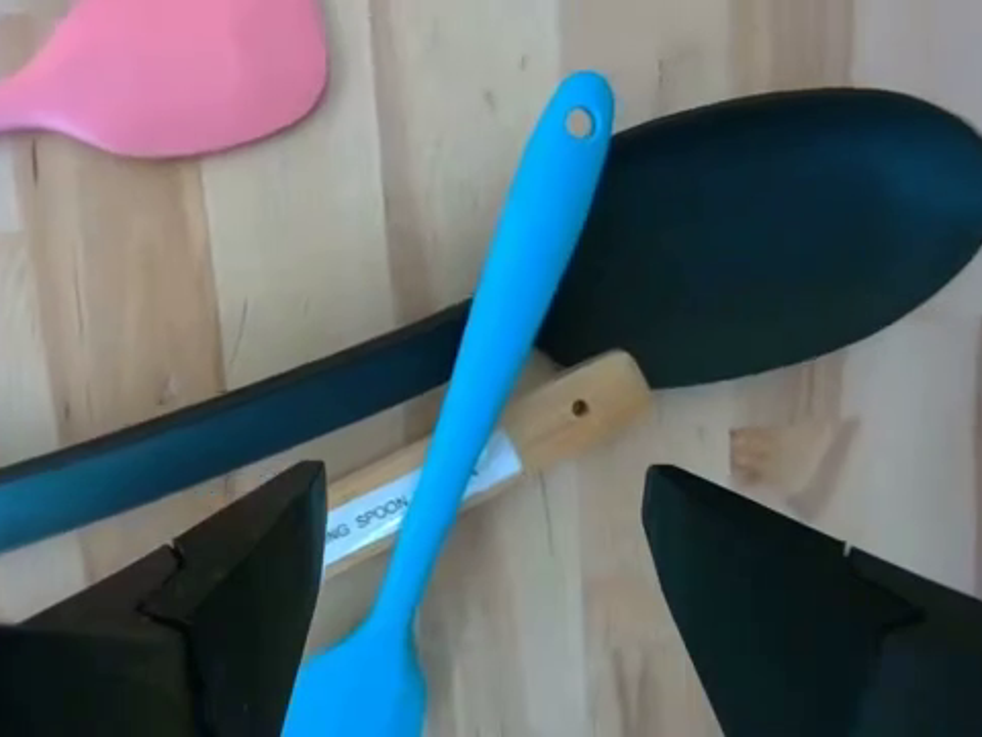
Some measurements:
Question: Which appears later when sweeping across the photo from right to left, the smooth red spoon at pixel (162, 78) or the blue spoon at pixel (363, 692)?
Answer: the smooth red spoon

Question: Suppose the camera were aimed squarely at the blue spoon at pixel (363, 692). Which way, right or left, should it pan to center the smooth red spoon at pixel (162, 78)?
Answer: left

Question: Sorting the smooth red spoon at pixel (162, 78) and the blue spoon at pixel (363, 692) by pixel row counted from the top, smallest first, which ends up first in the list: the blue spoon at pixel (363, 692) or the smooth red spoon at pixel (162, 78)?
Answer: the smooth red spoon

